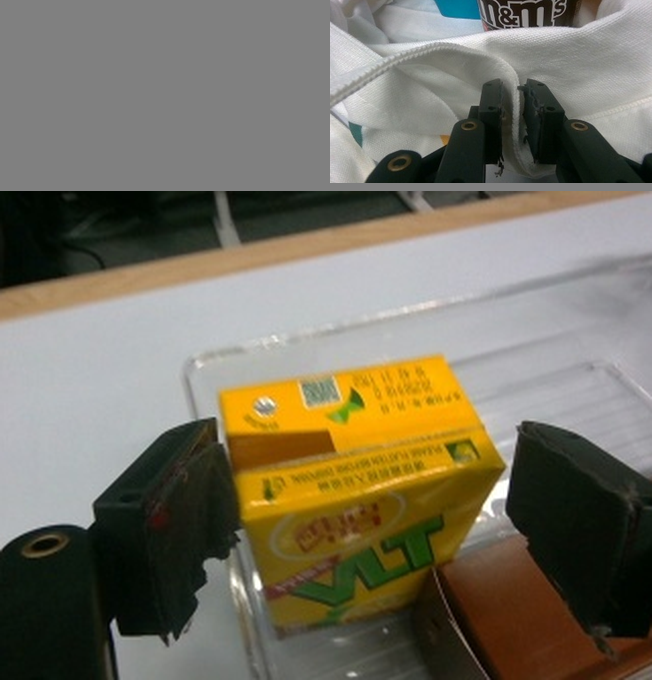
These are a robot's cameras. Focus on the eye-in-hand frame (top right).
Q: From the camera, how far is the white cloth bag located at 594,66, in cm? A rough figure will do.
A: 9 centimetres
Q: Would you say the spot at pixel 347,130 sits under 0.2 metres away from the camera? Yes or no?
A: Yes
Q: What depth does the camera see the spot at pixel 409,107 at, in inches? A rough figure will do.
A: 4 inches
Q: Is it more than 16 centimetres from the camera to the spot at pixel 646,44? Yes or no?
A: No
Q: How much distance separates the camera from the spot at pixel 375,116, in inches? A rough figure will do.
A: 4 inches
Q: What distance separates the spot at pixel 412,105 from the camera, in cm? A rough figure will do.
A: 11 centimetres
